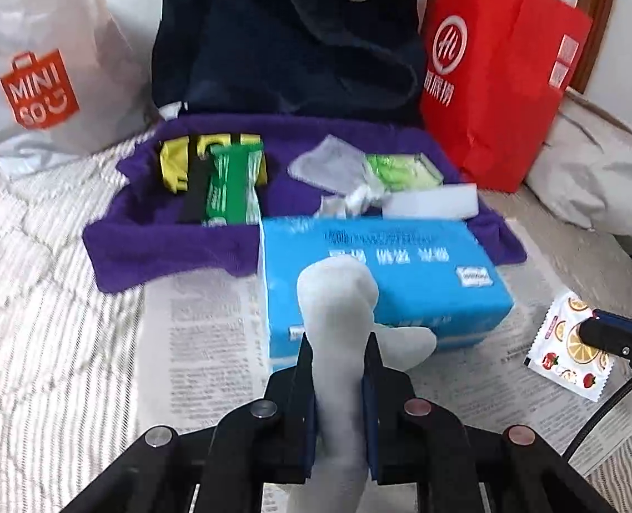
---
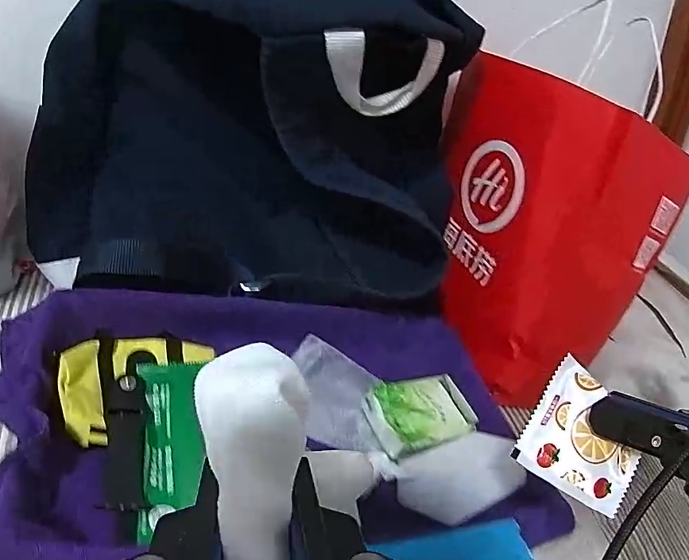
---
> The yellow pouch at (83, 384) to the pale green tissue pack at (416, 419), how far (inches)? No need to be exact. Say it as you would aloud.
Nine inches
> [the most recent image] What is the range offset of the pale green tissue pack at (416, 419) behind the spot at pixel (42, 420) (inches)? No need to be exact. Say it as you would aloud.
Four inches
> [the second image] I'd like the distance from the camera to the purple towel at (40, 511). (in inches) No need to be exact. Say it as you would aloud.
Seven inches
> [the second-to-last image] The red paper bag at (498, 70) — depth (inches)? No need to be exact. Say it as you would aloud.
Twelve inches
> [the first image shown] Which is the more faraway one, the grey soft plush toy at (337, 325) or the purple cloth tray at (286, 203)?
The purple cloth tray
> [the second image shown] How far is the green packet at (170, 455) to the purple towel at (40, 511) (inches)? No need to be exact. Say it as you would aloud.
Three inches
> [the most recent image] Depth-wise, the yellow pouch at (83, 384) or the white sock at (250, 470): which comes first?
The white sock
